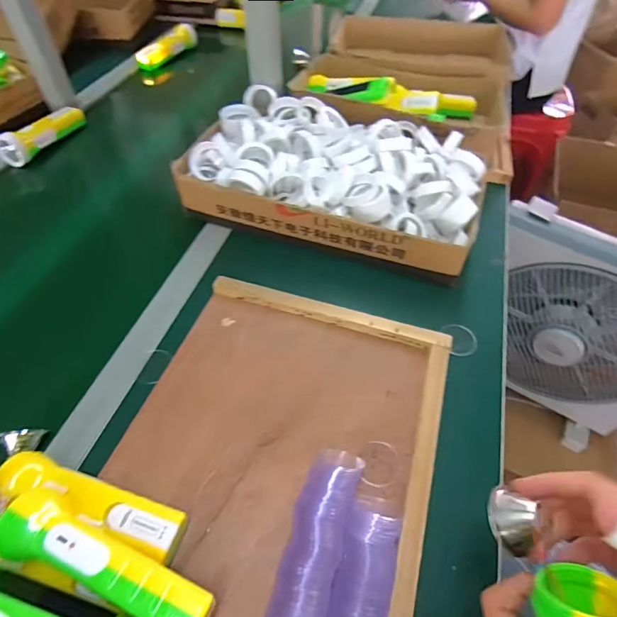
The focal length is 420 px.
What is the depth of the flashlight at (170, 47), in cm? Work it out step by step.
Edges: (137, 65), (195, 30)
Real size ~ 16.5 cm
Size in the image = sqrt((195 - 137)**2 + (65 - 30)**2) = 68 px
Depth = focal length * real size / size in the image = 420 * 16.5 / 68 = 101.9 cm
